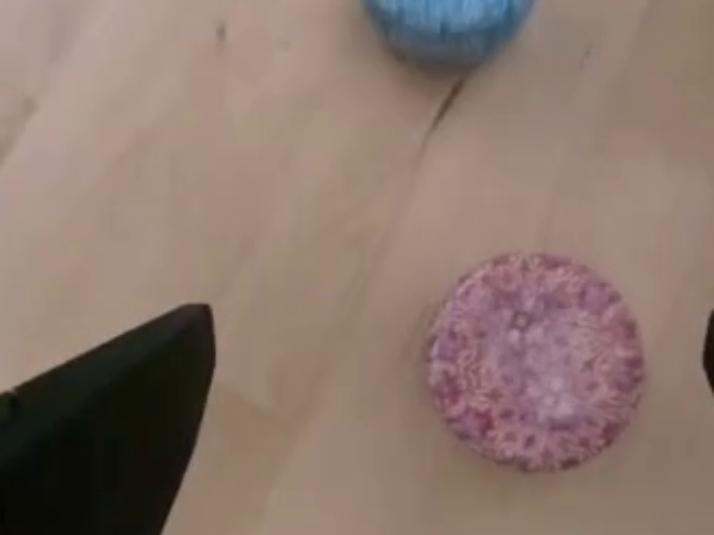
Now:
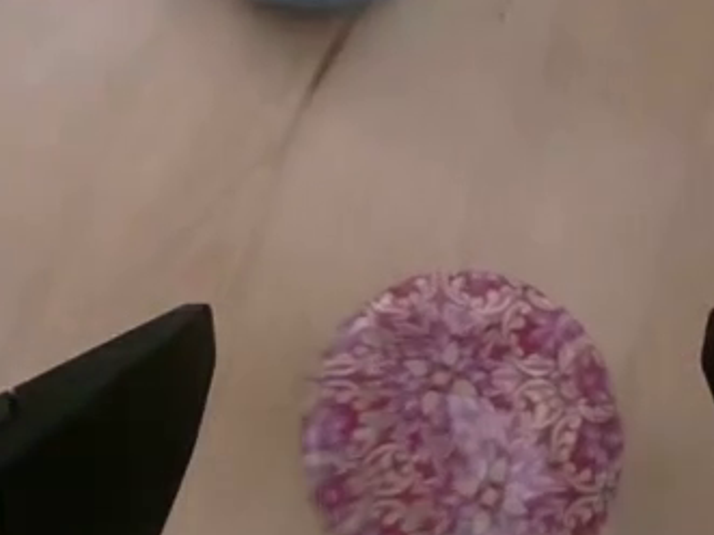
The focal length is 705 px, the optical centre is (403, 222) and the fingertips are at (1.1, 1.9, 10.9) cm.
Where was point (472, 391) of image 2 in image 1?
[542, 331]
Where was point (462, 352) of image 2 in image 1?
[537, 305]
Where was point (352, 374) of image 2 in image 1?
[463, 314]
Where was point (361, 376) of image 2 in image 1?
[468, 316]
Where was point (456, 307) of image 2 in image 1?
[534, 275]
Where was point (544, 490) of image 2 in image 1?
[585, 400]
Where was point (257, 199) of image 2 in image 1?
[397, 195]
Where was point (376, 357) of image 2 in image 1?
[479, 304]
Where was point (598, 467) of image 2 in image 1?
[624, 389]
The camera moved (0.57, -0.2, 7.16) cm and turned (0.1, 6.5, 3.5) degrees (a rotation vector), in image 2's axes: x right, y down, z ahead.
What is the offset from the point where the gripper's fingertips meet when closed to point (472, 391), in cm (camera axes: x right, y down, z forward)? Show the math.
In image 1: (542, 331)
Lens distortion: small
Without the rotation = (542, 331) rotated by (-0.1, -6.5, -3.5) degrees = (467, 324)
Disparity in y = 324 - 391 = -67 px
Pixels from centre = 324 - 222 = 102 px
Depth = (focal length * move down - pixels from centre * move ahead) / disparity = (705 * (-0.2) - 102 * 7.16) / (-67) = (-141 - 730.32) / (-67) = -871.32 / (-67) = 13.0 cm
Right of the camera = (x - centre x) * depth / focal length = (472 - 403) * 13.0 / 705 = 1.3 cm
Down from the camera = (y - centre y) * depth / focal length = (391 - 222) * 13.0 / 705 = 3.1 cm
Offset = (right, down, depth) - fingertips = (1.3, 3.1, 13.0) - (1.1, 1.9, 10.9) = (0.2, 1.2, 2.1) cm
Would closing now pinch that exact spot? no
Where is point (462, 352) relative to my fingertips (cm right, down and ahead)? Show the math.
In image 1: (537, 305)
Lens distortion: small
Without the rotation = (537, 305) rotated by (-0.1, -6.5, -3.5) degrees = (460, 299)
Disparity in y = 299 - 352 = -53 px
Pixels from centre = 299 - 222 = 77 px
Depth = (focal length * move down - pixels from centre * move ahead) / disparity = (705 * (-0.2) - 77 * 7.16) / (-53) = (-141 - 551.32) / (-53) = -692.32 / (-53) = 13.1 cm
Right of the camera = (x - centre x) * depth / focal length = (462 - 403) * 13.1 / 705 = 1.1 cm
Down from the camera = (y - centre y) * depth / focal length = (352 - 222) * 13.1 / 705 = 2.4 cm
Offset = (right, down, depth) - fingertips = (1.1, 2.4, 13.1) - (1.1, 1.9, 10.9) = (0.0, 0.5, 2.2) cm
Would closing now pinch that exact spot? no
